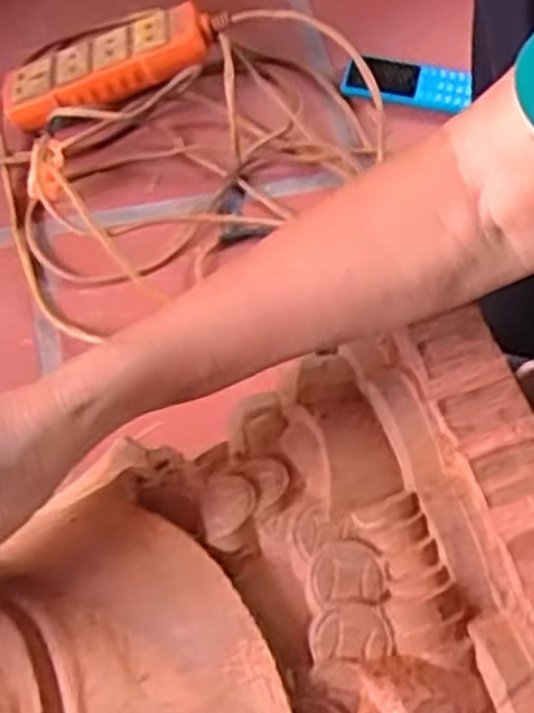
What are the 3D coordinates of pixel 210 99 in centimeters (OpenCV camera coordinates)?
(-5.3, -24.1, 82.4)

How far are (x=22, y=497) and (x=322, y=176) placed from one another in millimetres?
486

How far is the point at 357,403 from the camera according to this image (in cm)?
48.6

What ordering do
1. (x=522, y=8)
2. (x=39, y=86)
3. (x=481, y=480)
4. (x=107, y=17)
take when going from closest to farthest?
(x=522, y=8) < (x=481, y=480) < (x=39, y=86) < (x=107, y=17)

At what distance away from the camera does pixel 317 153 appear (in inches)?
31.08

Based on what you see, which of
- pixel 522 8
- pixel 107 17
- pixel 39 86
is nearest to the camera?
pixel 522 8

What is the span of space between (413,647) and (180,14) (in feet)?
1.832

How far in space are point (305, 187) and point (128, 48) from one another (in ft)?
0.644

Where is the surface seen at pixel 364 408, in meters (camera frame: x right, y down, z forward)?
(0.051, 0.026, 0.483)

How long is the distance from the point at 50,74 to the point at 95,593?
504 mm

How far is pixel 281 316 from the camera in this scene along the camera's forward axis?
399 mm

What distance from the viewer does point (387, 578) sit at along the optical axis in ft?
1.379

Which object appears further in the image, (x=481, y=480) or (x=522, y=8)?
(x=481, y=480)

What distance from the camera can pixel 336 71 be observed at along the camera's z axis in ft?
2.848

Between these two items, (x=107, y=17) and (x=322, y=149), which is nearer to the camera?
(x=322, y=149)

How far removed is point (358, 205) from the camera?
0.398m

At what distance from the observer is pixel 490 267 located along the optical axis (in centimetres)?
40.4

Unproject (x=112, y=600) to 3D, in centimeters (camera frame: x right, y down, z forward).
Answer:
(-7.1, 11.1, 43.4)

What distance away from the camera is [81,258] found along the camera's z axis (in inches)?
29.18

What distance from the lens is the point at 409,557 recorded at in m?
0.424

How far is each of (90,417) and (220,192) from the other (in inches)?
16.89

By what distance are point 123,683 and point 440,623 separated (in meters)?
0.140

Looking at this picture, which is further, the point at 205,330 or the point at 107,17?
the point at 107,17
